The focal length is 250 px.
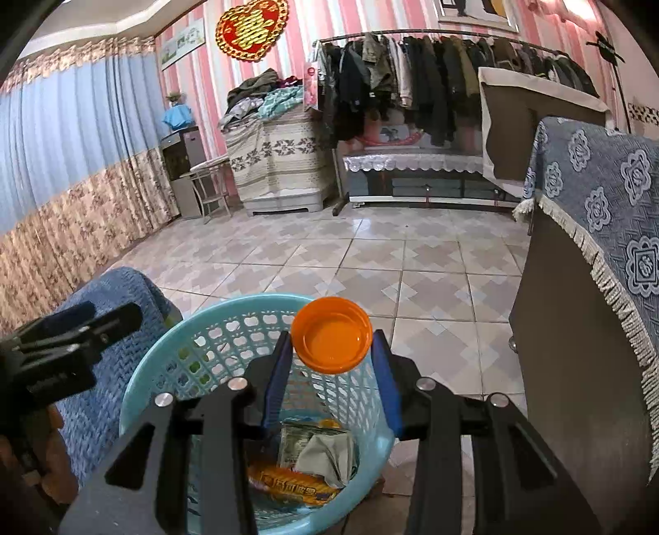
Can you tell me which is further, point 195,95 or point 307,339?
point 195,95

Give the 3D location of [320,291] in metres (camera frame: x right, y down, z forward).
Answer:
(-0.046, 0.091, 1.096)

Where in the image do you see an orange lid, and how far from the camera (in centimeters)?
(331,339), 12.1 centimeters

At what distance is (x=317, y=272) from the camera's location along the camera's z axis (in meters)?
1.222

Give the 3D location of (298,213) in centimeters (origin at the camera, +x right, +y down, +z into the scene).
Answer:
(-25.9, -44.9, 198.8)

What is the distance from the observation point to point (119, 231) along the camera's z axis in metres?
1.967

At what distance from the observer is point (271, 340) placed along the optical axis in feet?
0.964

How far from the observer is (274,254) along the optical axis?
1452 mm

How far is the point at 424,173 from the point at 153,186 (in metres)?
2.767

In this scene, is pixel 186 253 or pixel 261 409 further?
pixel 186 253

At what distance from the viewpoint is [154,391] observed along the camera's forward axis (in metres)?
0.193

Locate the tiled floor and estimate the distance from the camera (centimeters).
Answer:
(370,255), 128.3 centimeters

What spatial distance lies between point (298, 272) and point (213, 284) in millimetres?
486

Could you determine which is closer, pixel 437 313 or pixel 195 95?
pixel 437 313

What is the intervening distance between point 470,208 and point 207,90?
2.767 metres

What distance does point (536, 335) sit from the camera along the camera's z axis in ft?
1.544

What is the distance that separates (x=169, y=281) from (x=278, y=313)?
148.7 cm

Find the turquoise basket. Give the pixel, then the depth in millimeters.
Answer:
(164,362), 217 millimeters

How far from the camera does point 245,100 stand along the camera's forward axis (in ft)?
5.089

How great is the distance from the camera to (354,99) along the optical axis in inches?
51.93
